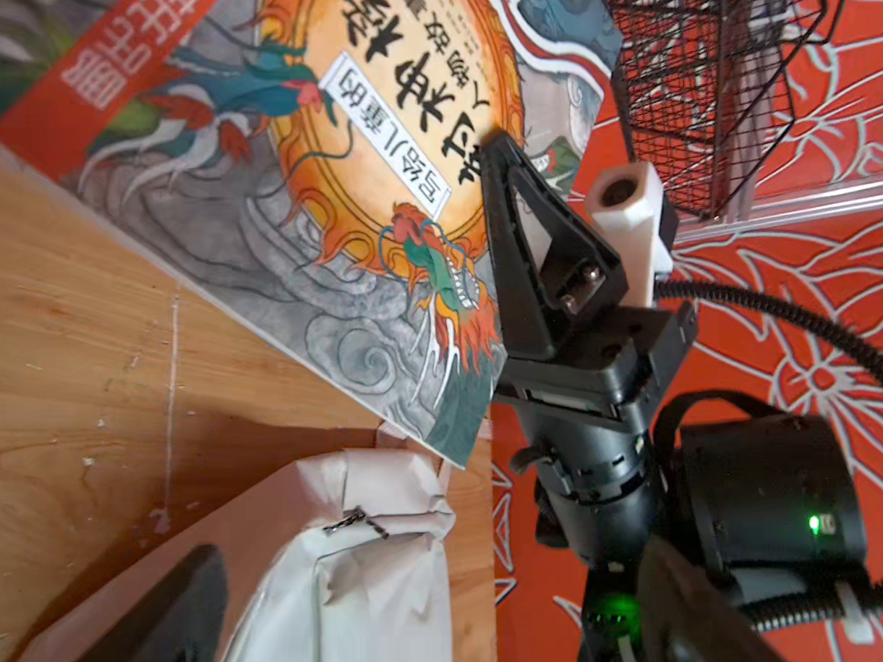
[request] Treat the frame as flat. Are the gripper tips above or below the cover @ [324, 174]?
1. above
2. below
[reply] 2.
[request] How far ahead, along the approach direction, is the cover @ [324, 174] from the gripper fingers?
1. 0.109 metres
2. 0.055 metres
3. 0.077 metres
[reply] 3.
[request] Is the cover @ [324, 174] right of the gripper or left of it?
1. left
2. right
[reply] 1.
